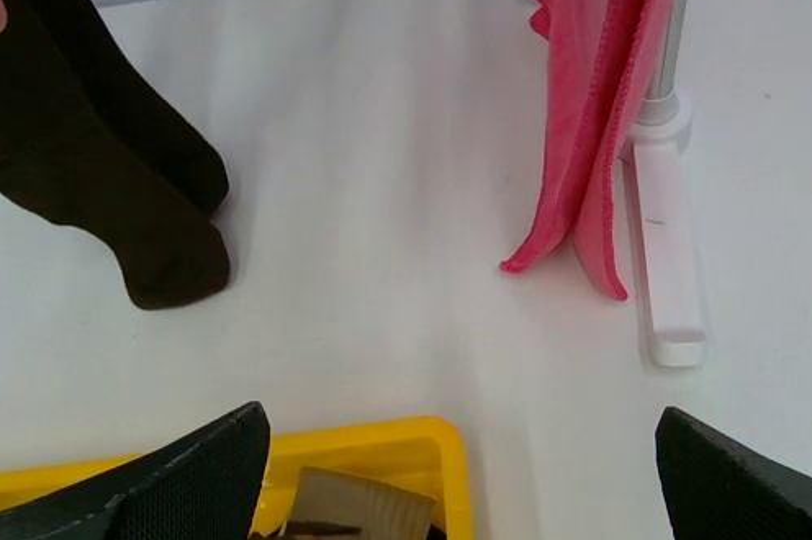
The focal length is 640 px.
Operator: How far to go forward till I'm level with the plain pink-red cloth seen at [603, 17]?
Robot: 6.8 inches more.
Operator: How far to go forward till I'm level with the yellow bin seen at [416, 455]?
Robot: 3.7 inches more.
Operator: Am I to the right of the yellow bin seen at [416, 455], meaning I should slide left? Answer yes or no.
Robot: yes
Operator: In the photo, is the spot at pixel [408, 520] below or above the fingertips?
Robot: The spot at pixel [408, 520] appears below the fingertips in the photo.
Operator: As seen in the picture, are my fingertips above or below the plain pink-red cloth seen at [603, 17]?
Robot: In the picture, the fingertips are below the plain pink-red cloth seen at [603, 17].
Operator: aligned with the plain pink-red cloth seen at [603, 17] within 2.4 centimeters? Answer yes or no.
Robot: no
